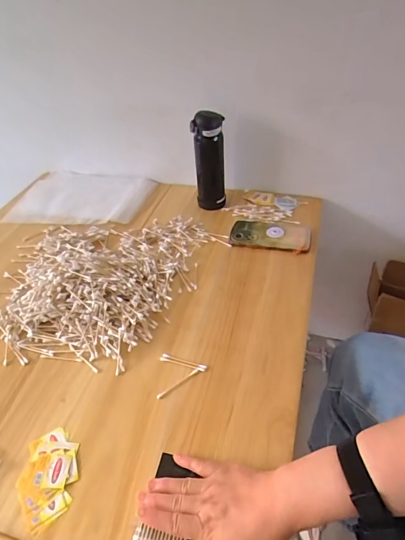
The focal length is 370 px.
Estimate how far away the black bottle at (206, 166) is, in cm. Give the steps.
Edges: (207, 109), (208, 210)
True size across the line of sight ≈ 22.1 cm
Size in pixels = sqrt((208 - 207)^2 + (210 - 109)^2) = 101 px
Distance from the camera = focal length * true size / size in pixels = 370 * 22.1 / 101 = 81.0 cm
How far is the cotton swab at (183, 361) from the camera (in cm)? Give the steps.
Edges: (160, 356), (207, 367)
True size across the line of sight ≈ 7.4 cm
Size in pixels = sqrt((207 - 160)^2 + (367 - 356)^2) = 48 px
Distance from the camera = focal length * true size / size in pixels = 370 * 7.4 / 48 = 57.0 cm
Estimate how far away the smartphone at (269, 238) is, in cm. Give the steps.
Edges: (230, 231), (310, 239)
True size across the line of sight ≈ 16.9 cm
Size in pixels = sqrt((310 - 230)^2 + (239 - 231)^2) = 80 px
Distance from the camera = focal length * true size / size in pixels = 370 * 16.9 / 80 = 78.2 cm
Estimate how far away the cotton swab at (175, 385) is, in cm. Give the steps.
Edges: (156, 399), (198, 370)
True size across the line of sight ≈ 7.3 cm
Size in pixels = sqrt((198 - 156)^2 + (399 - 370)^2) = 51 px
Distance from the camera = focal length * true size / size in pixels = 370 * 7.3 / 51 = 53.0 cm
